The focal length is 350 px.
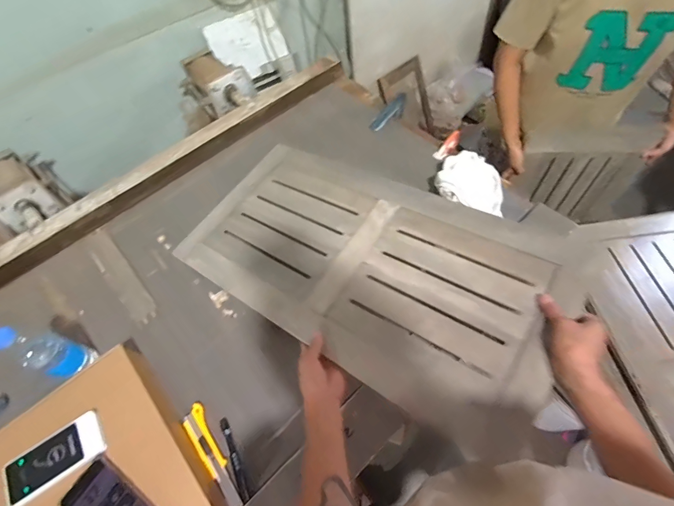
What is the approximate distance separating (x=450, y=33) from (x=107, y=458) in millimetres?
2240

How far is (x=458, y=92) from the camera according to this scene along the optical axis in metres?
2.059

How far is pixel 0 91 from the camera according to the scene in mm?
1248

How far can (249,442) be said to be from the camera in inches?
25.05

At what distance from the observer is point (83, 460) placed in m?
0.552

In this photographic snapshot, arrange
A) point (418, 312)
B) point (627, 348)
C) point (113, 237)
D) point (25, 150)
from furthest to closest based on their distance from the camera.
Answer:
point (25, 150), point (113, 237), point (627, 348), point (418, 312)

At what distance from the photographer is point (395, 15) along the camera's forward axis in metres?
1.589

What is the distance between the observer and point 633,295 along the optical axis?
31.84 inches

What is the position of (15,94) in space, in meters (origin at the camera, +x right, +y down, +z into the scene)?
(-1.161, -0.572, 1.268)

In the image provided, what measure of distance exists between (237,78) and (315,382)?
1009 mm

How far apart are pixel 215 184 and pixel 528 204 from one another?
2.567ft

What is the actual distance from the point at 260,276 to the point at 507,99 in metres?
0.857

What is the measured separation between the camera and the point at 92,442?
1.860ft

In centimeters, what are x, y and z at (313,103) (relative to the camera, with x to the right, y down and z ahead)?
(-7.0, -43.8, 103.5)

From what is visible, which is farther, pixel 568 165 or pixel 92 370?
pixel 568 165

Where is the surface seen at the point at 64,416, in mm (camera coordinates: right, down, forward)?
(-457, 274, 590)

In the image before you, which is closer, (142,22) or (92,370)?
(92,370)

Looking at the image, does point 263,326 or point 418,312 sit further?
point 263,326

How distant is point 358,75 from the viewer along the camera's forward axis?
1.656 meters

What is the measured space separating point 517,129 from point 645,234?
427 millimetres

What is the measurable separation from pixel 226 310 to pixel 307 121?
1.902 feet

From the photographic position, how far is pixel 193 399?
2.213ft

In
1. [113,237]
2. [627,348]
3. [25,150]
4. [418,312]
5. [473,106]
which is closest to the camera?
[418,312]
